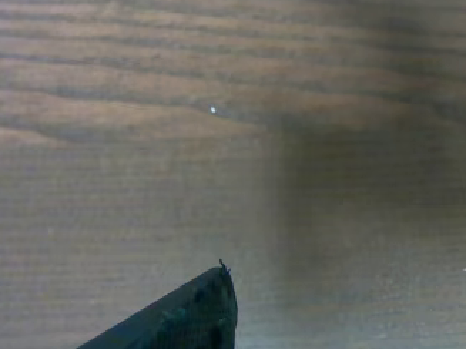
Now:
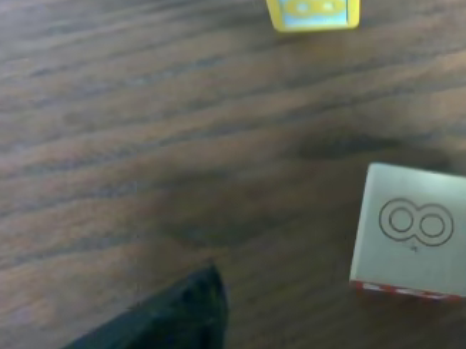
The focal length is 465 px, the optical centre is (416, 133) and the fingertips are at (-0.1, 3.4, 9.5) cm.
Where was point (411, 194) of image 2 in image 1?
out of view
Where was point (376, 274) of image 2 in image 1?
out of view
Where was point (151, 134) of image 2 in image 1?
[430, 44]
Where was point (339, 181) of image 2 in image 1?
out of view
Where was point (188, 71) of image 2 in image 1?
[459, 13]
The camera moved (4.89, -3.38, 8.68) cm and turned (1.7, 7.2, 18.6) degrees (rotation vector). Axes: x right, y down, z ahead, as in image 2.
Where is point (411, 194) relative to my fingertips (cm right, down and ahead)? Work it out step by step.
In image 1: out of view, so can't triangulate
Depth by eye ≈ 11.9 cm
Right of the camera = (x − centre x) × depth / focal length = (411 − 416) × 11.9 / 465 = -0.1 cm
Down from the camera = (y − centre y) × depth / focal length = (194 − 133) × 11.9 / 465 = 1.6 cm
From the fingertips = (right, down, depth) − fingertips = (-0.1, 1.6, 11.9) − (-0.1, 3.4, 9.5) = (0.0, -1.8, 2.4) cm
Between the fingers? no
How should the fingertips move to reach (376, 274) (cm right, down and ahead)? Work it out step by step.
In image 1: out of view, so can't triangulate
Depth by eye ≈ 11.2 cm
Right of the camera = (x − centre x) × depth / focal length = (376 − 416) × 11.2 / 465 = -1.0 cm
Down from the camera = (y − centre y) × depth / focal length = (274 − 133) × 11.2 / 465 = 3.4 cm
From the fingertips = (right, down, depth) − fingertips = (-1.0, 3.4, 11.2) − (-0.1, 3.4, 9.5) = (-0.9, 0.0, 1.7) cm
Between the fingers? maybe
